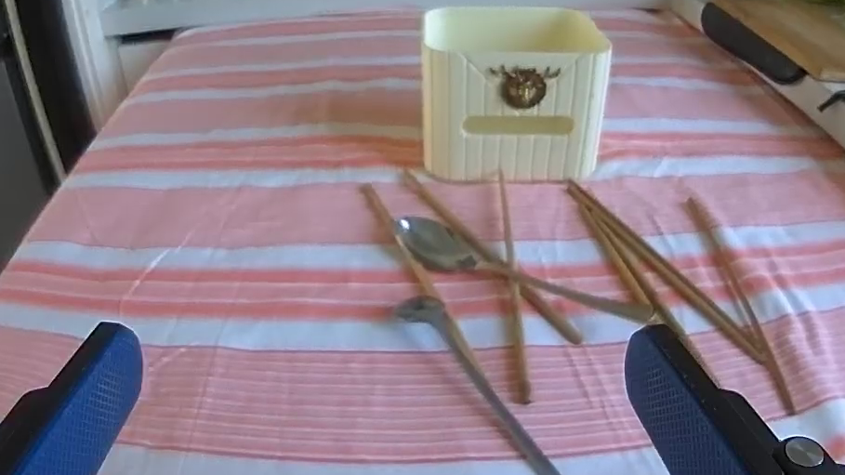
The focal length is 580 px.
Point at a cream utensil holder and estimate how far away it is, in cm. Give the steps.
Location: (513, 80)
Edge pixels: (423, 94), (605, 94)
Span in pixels = 605 - 423 = 182 px
True span ≈ 15.4 cm
Depth = focal length · true span / span in pixels = 580 · 15.4 / 182 = 49.1 cm
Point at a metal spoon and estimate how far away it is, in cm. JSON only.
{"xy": [425, 310], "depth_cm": 37.7}
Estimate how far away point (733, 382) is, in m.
0.30
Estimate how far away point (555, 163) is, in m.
0.49
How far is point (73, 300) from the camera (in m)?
0.39
